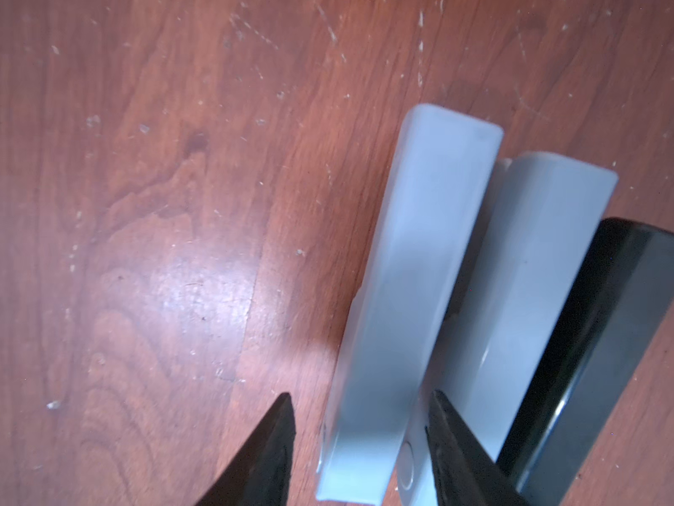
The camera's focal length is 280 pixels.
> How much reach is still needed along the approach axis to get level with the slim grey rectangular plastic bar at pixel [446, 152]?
approximately 0.8 inches
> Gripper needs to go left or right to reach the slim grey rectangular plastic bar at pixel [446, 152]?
right
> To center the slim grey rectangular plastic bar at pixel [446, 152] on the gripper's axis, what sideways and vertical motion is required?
right by 0.9 inches, then up by 3.0 inches
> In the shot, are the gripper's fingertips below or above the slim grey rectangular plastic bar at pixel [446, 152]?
below
